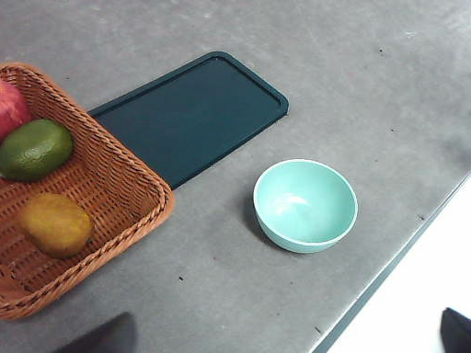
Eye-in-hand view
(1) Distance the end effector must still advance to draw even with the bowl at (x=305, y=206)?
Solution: 394 millimetres.
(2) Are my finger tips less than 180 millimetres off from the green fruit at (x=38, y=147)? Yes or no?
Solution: No.
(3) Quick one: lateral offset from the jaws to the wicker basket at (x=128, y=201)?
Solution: 181 millimetres to the left.
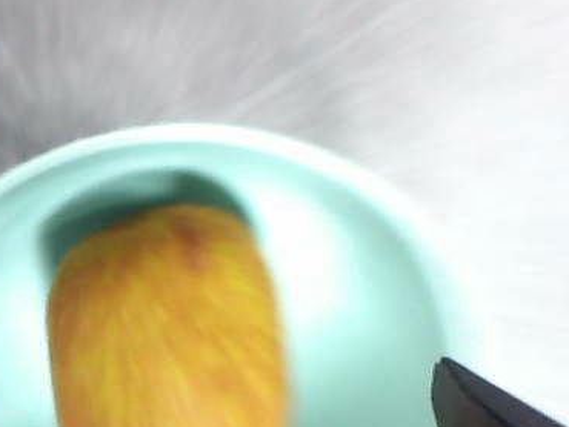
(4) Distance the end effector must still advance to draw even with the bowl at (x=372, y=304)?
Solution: 69 millimetres.
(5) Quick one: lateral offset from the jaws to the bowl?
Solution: 44 millimetres to the right.
